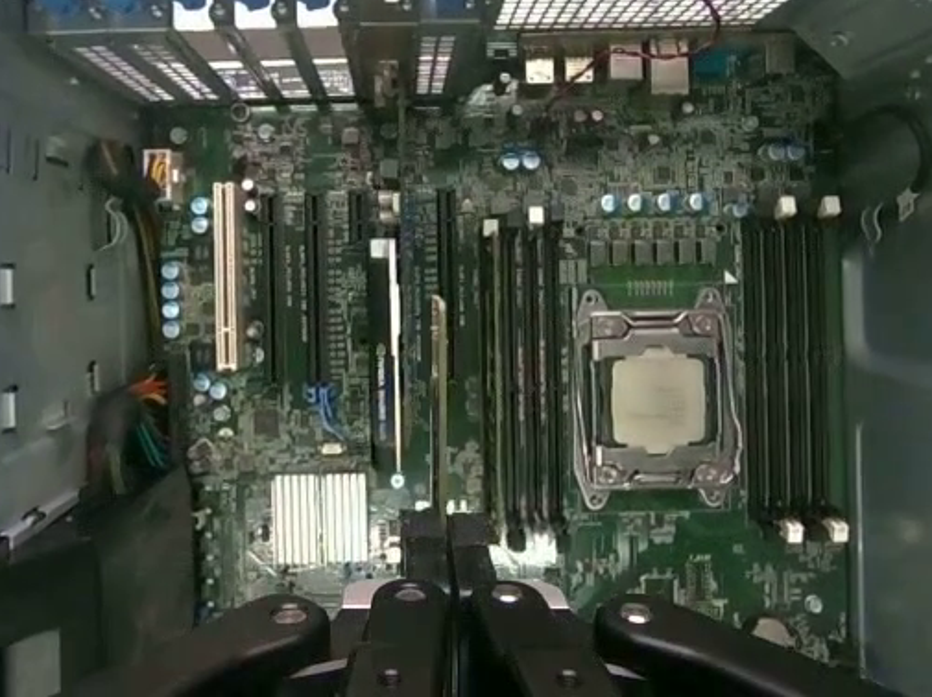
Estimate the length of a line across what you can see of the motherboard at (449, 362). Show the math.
Physical span ≈ 30.4 cm
Opposite edges: (191, 372), (836, 349)
Span in pixels = √((836 - 191)² + (372 - 349)²) = 645 px
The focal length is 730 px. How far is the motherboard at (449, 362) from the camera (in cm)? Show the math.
Depth = focal length · physical span / span in pixels = 730 · 30.4 / 645 = 34.4 cm
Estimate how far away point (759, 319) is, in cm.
34.0
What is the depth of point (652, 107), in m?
0.344
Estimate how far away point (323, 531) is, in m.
0.336
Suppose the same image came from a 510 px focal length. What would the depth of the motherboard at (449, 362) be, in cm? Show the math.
Depth = focal length · physical span / span in pixels = 510 · 30.4 / 645 = 24.0 cm
